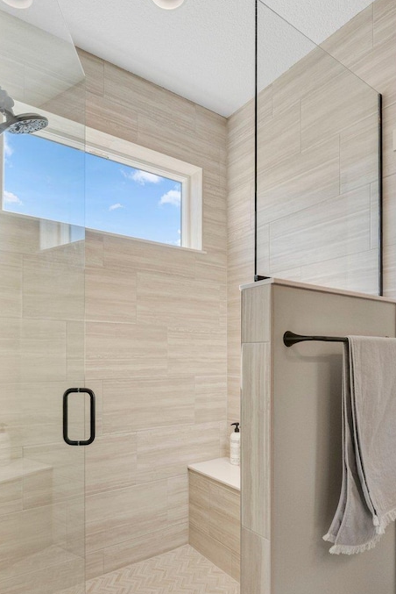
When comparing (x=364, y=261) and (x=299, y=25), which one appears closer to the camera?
(x=364, y=261)

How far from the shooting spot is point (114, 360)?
2144mm

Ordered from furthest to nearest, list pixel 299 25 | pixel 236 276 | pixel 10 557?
pixel 236 276
pixel 299 25
pixel 10 557

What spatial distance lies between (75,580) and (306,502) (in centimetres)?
89

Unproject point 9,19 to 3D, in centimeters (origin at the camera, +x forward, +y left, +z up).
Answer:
(109, 48, 70)

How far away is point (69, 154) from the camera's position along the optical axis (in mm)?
1534

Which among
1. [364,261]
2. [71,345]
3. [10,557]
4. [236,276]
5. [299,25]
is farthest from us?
[236,276]

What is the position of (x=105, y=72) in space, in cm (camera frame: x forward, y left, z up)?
(235, 51, 123)

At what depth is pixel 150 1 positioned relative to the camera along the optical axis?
6.53ft

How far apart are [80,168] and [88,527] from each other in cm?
173

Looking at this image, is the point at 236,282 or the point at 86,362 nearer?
the point at 86,362

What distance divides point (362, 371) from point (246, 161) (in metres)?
1.76

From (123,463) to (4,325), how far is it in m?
1.40

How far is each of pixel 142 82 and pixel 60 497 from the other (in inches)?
89.5

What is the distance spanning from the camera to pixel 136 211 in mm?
2478

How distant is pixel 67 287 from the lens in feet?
4.78

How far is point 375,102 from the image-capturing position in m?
1.86

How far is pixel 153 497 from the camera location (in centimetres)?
219

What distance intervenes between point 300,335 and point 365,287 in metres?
0.62

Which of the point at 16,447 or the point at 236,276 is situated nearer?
the point at 16,447

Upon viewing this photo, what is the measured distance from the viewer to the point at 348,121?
178cm

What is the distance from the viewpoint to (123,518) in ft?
6.78

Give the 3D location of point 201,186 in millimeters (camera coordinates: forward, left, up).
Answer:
(2688, -24, 702)
